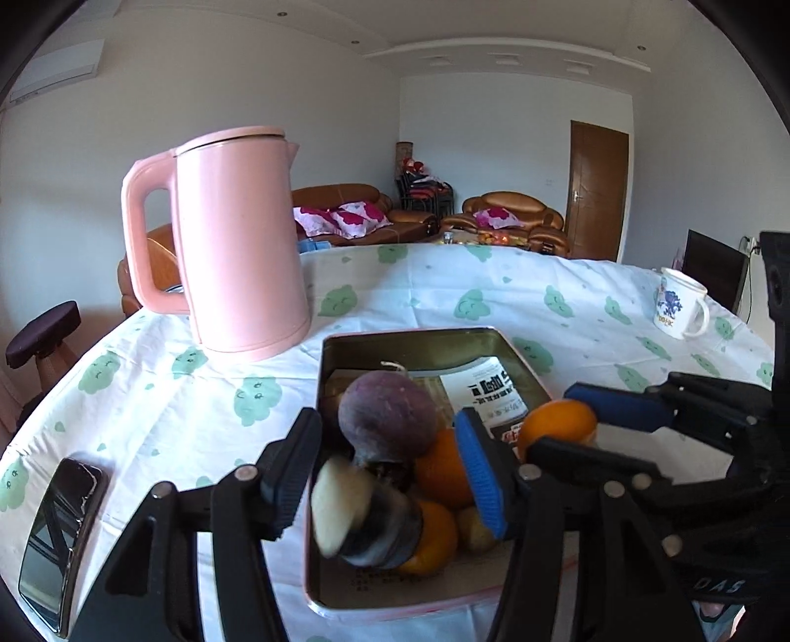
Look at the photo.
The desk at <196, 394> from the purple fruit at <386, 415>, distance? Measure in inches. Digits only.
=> 8.0
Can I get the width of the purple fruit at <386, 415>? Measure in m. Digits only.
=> 0.051
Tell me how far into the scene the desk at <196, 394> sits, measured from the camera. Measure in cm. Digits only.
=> 23.6
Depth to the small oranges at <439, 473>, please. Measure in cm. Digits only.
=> 14.2
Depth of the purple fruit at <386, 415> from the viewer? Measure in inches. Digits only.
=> 5.4
